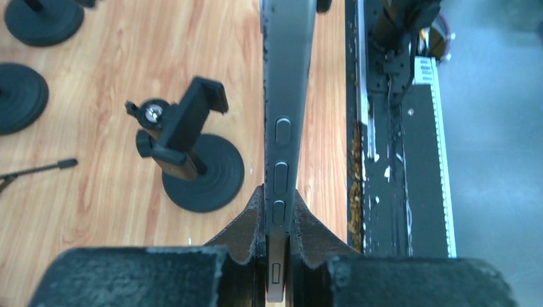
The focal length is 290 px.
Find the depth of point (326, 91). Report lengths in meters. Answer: 0.454 meters or so.
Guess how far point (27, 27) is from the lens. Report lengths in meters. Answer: Point (27, 27) sits about 0.456 meters away.
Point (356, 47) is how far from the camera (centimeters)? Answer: Maybe 48.0 centimeters.
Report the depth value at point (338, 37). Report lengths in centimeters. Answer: The camera is 48.4 centimeters from point (338, 37).
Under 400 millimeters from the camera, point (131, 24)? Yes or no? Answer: No
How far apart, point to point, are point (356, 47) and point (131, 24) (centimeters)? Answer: Looks like 37.3 centimeters.
